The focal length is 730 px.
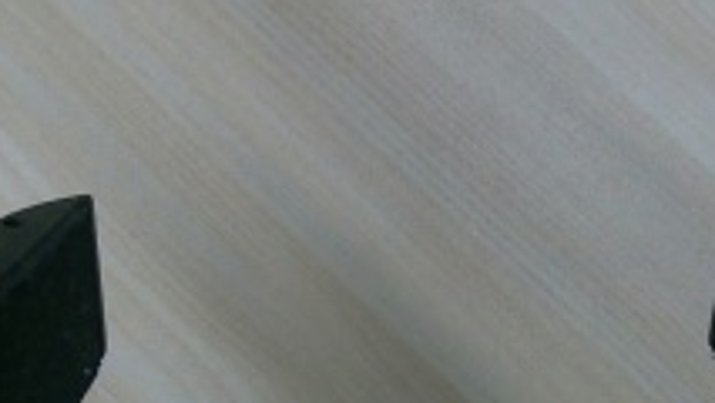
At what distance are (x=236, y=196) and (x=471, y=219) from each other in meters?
0.056

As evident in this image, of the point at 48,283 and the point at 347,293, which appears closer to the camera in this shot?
the point at 48,283

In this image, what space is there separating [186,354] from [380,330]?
0.045 meters

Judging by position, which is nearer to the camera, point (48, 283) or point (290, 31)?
point (48, 283)

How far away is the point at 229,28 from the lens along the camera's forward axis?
0.579ft

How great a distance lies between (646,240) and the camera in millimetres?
176

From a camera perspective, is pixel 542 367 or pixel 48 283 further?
pixel 542 367

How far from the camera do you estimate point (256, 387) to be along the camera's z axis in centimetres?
16.8

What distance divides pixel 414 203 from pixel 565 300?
4.2 centimetres

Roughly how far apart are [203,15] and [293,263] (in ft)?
0.211

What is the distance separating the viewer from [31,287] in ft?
0.249

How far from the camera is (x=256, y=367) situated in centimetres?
16.8

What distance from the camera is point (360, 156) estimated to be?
175 mm

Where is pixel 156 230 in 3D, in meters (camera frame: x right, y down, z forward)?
(-0.047, 0.007, 0.170)

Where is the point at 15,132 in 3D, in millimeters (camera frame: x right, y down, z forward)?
(-81, -16, 171)

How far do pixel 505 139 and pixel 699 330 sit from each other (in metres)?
0.065

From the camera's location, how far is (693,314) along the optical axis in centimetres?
17.5

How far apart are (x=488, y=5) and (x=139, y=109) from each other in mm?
89

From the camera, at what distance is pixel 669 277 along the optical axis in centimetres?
17.6

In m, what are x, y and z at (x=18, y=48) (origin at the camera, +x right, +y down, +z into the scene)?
(-0.082, -0.037, 0.173)

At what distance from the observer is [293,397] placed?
16.8 centimetres
